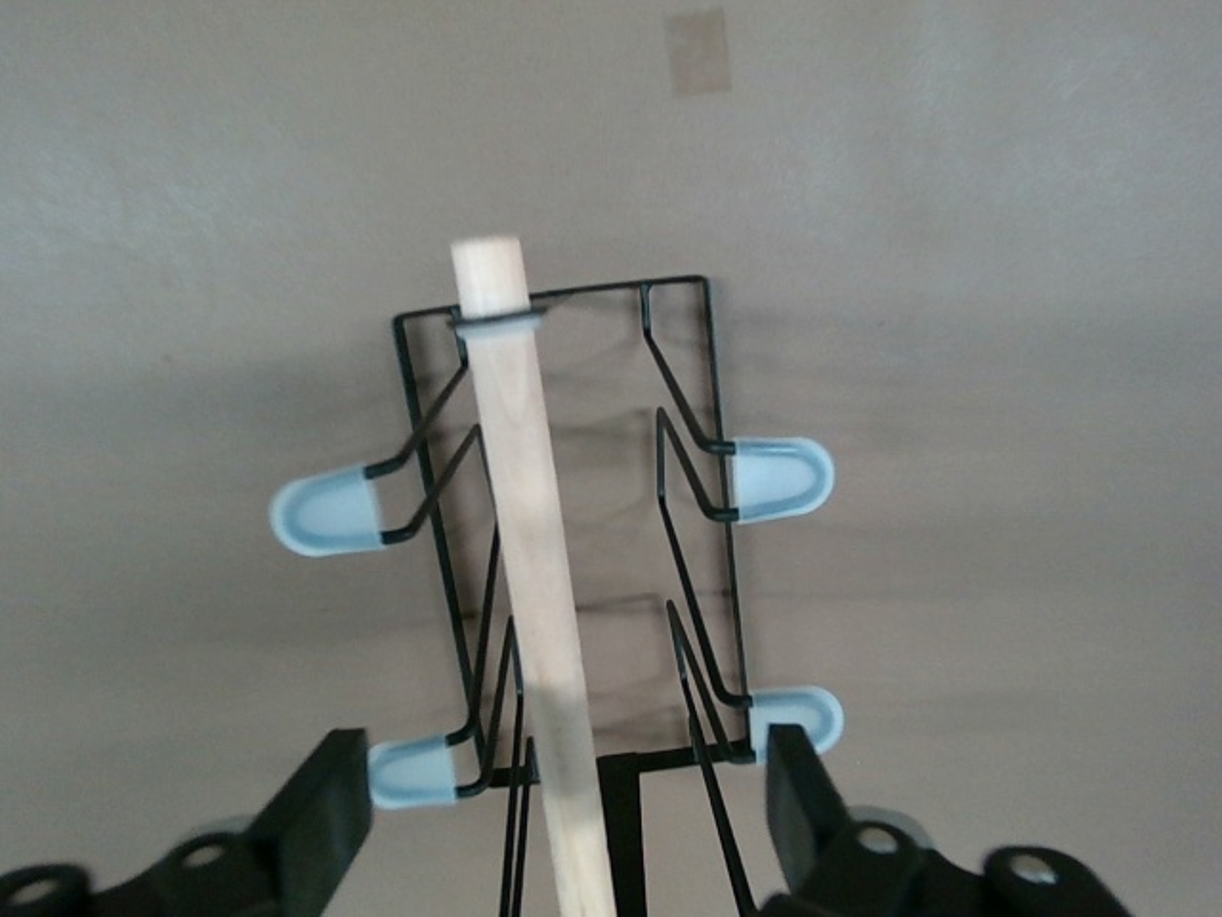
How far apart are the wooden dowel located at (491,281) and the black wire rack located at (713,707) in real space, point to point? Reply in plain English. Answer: A string stretched from the wooden dowel located at (491,281) to the black wire rack located at (713,707) would measure 27.3cm.
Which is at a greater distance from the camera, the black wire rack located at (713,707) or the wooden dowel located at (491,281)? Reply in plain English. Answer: Checking the black wire rack located at (713,707) against the wooden dowel located at (491,281), the farther from the camera turns out to be the black wire rack.
